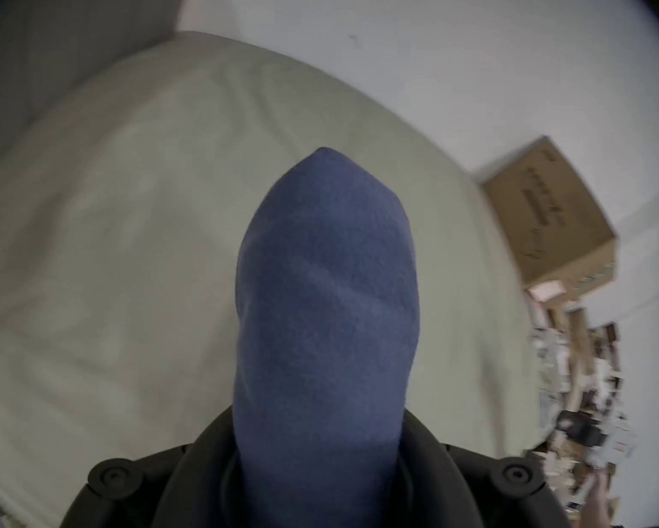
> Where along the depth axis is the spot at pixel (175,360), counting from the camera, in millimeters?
approximately 169 millimeters
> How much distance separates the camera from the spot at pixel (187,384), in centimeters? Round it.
approximately 16 centimeters
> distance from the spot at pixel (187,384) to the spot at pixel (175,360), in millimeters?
approximately 24 millimeters
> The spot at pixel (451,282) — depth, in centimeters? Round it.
approximately 45 centimeters
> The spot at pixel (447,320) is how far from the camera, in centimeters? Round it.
approximately 38 centimeters
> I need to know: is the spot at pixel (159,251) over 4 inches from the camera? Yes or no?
yes
